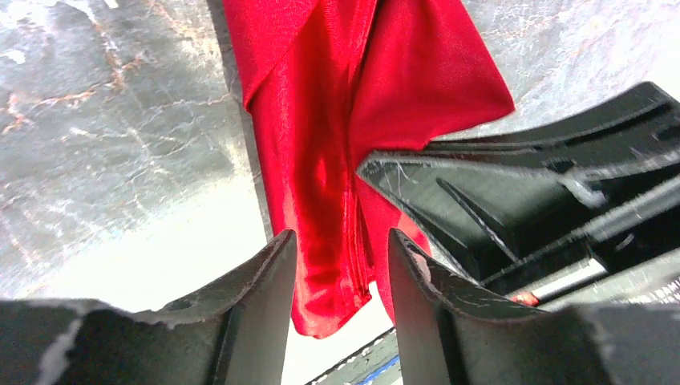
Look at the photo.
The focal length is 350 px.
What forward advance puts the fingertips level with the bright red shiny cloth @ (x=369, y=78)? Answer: The bright red shiny cloth @ (x=369, y=78): 6.0 cm.
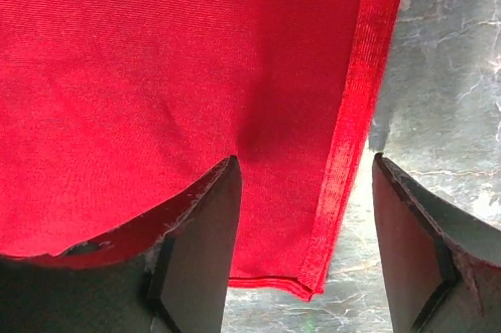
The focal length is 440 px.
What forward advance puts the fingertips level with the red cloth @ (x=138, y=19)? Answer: The red cloth @ (x=138, y=19): 1.7 cm.
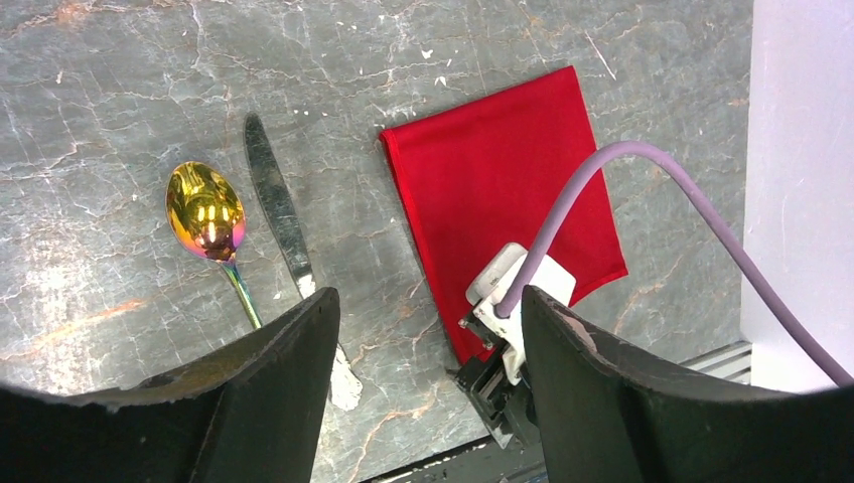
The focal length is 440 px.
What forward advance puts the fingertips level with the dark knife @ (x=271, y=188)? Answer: The dark knife @ (x=271, y=188): 14.0 cm.
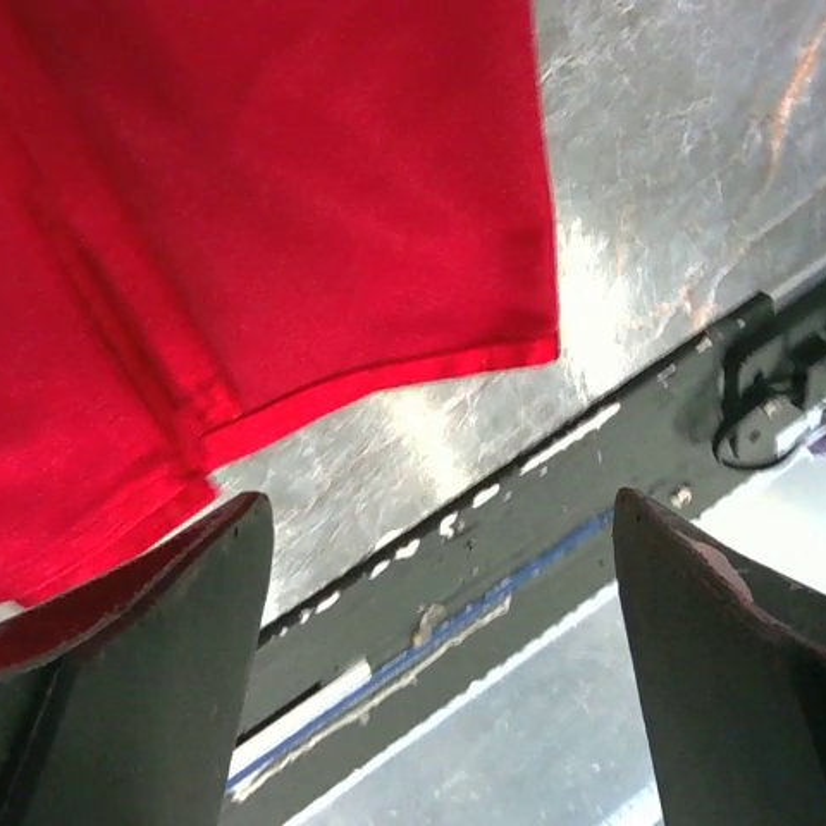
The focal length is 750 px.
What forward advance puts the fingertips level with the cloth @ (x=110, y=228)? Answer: The cloth @ (x=110, y=228): 4.4 cm.
